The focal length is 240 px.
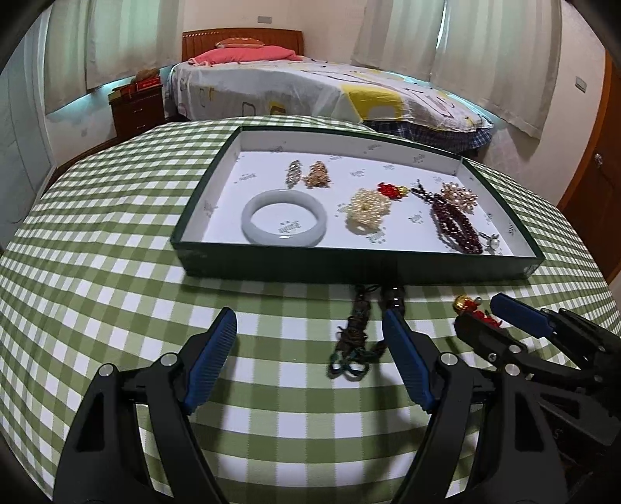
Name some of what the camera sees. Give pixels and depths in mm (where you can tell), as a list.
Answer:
- wooden nightstand (136, 109): 1245 mm
- pale bangle (284, 223)
- dark red bead bracelet (454, 225)
- dark beaded necklace (357, 337)
- bed (311, 89): 478 mm
- green checked cloth (117, 271): 143 mm

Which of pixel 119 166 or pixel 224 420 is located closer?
pixel 224 420

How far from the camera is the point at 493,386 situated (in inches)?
2.27

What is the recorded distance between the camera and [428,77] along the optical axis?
1.28 meters

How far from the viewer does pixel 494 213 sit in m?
0.24

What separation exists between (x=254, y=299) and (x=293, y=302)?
0.03 metres

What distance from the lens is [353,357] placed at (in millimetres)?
122

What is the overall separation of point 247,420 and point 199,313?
0.07 metres

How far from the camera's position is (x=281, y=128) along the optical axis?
27.2cm

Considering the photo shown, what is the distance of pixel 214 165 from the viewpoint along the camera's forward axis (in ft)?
0.65

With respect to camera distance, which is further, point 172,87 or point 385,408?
point 172,87

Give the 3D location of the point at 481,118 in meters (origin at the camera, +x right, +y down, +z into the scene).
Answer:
(1.119, -0.865, 1.077)

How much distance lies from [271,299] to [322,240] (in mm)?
65

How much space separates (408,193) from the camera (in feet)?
0.83

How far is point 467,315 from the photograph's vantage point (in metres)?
0.12

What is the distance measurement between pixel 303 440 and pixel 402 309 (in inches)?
3.80

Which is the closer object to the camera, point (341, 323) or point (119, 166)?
point (341, 323)

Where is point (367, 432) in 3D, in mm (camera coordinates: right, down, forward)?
(30, 95, 95)
